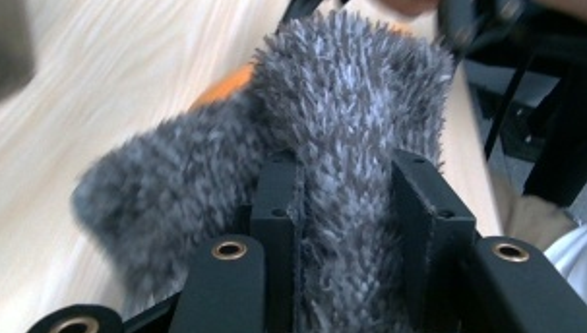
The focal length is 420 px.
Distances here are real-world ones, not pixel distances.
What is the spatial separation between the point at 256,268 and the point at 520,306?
3.9 cm

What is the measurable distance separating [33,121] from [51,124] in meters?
0.010

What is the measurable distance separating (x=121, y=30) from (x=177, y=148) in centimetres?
23.7

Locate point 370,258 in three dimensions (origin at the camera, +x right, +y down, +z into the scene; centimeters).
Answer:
(1.7, 1.9, 8.9)

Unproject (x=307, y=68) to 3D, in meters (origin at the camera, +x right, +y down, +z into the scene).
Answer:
(0.004, -0.026, 0.111)

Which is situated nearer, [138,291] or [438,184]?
[438,184]

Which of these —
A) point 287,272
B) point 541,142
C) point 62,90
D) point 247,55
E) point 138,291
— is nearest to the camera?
point 287,272

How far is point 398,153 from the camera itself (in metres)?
0.105

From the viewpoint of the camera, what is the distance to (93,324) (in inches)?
2.38

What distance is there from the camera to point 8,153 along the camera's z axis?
22.6cm

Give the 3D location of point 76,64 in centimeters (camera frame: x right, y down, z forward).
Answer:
(-14.3, -6.7, 27.9)

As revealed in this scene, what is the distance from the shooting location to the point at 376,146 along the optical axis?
0.101m

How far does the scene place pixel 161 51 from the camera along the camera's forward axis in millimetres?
305

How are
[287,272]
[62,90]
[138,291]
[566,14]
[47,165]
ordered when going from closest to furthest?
1. [287,272]
2. [138,291]
3. [47,165]
4. [62,90]
5. [566,14]

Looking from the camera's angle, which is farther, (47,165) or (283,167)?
(47,165)

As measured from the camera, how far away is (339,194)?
94mm

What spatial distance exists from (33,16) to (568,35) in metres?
0.414

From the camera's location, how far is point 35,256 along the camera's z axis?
0.637 ft

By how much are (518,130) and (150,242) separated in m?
1.505

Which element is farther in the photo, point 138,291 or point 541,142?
point 541,142

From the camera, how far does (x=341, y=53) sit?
116mm

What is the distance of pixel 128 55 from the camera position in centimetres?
29.6

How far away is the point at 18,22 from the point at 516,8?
25.1cm
